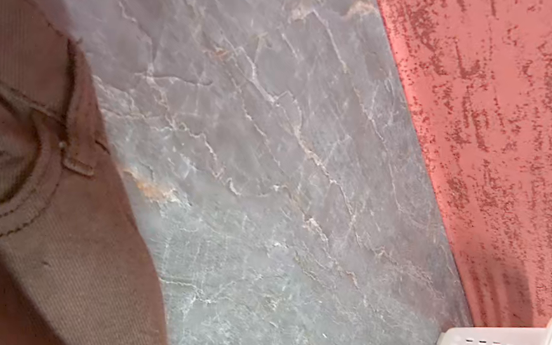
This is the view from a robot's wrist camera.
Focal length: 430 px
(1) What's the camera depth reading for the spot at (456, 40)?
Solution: About 43.7 centimeters from the camera.
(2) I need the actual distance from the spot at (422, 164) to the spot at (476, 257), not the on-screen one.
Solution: ~20.5 centimeters
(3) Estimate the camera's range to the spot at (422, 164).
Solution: 50.3 centimeters.
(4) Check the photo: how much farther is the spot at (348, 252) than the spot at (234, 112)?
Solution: Depth difference is 12.4 centimeters.
